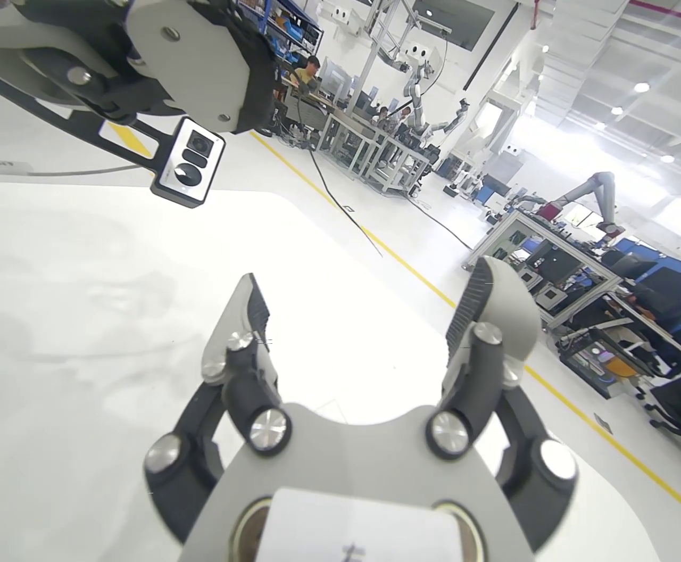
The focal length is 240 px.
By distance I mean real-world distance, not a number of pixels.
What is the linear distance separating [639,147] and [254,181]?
6.809 m

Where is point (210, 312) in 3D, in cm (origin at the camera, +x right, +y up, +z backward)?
(-19.9, -6.6, -31.3)

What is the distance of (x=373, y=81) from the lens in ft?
14.567

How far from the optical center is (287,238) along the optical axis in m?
0.535

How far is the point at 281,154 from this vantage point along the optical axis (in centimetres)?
304.7

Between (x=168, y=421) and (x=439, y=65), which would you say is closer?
(x=168, y=421)

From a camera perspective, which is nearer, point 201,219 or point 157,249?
point 157,249

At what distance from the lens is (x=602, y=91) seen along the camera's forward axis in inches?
174.60

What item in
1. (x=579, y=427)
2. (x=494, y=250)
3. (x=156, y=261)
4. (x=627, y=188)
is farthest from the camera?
(x=627, y=188)

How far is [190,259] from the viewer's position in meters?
0.360

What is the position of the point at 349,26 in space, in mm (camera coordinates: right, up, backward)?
(-232, 4719, -4731)

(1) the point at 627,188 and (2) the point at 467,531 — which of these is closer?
(2) the point at 467,531

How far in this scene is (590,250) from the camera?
8.903 ft

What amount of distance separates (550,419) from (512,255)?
1.935m

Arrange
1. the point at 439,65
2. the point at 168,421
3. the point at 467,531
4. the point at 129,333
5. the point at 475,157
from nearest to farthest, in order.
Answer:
the point at 467,531
the point at 168,421
the point at 129,333
the point at 439,65
the point at 475,157

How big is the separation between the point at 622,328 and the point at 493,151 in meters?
4.687

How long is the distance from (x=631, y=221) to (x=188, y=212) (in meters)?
6.450

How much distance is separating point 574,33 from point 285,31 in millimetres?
4364

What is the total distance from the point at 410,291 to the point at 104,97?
81.16 inches

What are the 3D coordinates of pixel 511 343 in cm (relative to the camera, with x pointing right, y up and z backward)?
(4.6, -2.5, -7.3)

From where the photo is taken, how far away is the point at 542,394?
6.048 feet

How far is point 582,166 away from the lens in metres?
4.973

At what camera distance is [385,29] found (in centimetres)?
347.5
